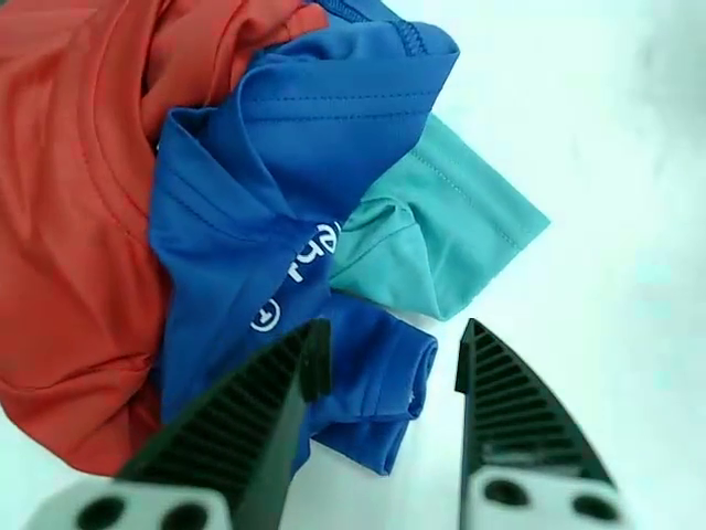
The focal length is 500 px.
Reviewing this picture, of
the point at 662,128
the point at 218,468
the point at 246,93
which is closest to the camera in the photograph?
the point at 218,468

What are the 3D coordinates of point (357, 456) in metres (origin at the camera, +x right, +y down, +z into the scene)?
(0.002, 0.078, 0.205)

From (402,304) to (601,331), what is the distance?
0.253 ft

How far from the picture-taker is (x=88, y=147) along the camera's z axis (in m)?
0.17

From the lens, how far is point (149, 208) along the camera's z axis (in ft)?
0.57

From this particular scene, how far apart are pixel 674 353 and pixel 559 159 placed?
0.09 metres

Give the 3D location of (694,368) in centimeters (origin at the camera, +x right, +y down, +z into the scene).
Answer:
(12.5, 3.7, 18.2)

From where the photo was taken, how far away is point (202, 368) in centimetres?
17.5

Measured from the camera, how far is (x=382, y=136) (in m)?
0.18

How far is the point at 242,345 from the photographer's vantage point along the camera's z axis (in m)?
0.17

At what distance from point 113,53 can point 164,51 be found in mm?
22

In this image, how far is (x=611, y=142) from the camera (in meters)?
0.20

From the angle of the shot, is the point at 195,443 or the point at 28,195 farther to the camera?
the point at 28,195

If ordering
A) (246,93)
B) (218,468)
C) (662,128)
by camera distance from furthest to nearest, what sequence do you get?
(662,128) > (246,93) > (218,468)

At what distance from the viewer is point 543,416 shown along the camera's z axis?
92mm

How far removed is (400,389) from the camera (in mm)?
193

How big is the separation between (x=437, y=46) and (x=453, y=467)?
163 mm

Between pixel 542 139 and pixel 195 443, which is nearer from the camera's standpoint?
pixel 195 443

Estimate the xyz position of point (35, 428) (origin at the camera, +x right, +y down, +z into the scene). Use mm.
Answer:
(-121, 62, 191)

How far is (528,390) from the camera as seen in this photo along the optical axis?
100mm

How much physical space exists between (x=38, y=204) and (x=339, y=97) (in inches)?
4.36

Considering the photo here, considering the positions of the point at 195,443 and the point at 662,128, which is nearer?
the point at 195,443

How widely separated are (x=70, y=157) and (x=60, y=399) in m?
0.09
